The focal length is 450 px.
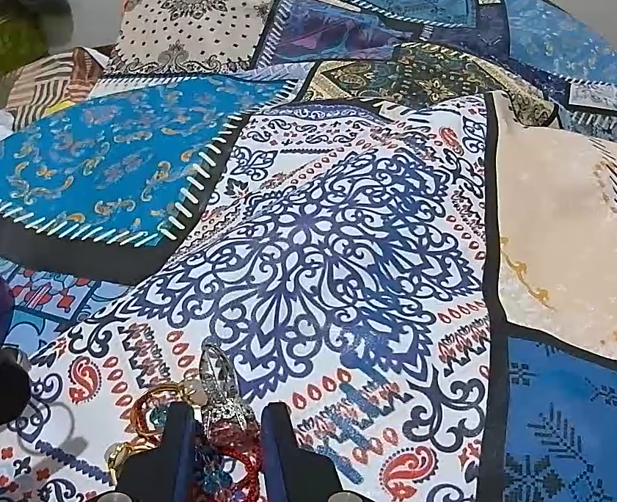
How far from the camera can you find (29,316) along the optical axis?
203 millimetres

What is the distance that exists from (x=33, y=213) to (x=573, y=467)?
320mm

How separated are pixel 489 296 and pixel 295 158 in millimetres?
151

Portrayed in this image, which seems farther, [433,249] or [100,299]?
[100,299]

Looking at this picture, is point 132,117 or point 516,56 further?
point 516,56

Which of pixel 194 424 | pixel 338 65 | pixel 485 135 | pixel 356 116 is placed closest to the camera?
pixel 194 424

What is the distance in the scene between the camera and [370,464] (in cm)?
11.4

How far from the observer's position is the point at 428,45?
43.8 centimetres

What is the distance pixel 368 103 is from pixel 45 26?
1.762 metres

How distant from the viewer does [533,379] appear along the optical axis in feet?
0.424

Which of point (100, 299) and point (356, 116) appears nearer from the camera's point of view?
point (100, 299)

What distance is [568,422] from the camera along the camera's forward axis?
0.117 metres

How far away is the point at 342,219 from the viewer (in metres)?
0.174

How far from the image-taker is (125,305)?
0.510 feet

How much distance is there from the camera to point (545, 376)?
130 mm

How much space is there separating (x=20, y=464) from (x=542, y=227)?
9.46 inches

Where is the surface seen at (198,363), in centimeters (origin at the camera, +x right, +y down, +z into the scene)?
(-3.5, 3.6, 13.9)

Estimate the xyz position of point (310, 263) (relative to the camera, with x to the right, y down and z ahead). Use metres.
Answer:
(0.001, 0.005, 0.161)

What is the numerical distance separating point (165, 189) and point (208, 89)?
181 millimetres

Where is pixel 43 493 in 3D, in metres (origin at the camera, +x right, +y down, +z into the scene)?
(-0.076, 0.071, 0.103)

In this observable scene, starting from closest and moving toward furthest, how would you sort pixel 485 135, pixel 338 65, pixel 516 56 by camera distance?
1. pixel 485 135
2. pixel 338 65
3. pixel 516 56

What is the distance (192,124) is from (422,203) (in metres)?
0.200

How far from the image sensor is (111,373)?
0.137 metres
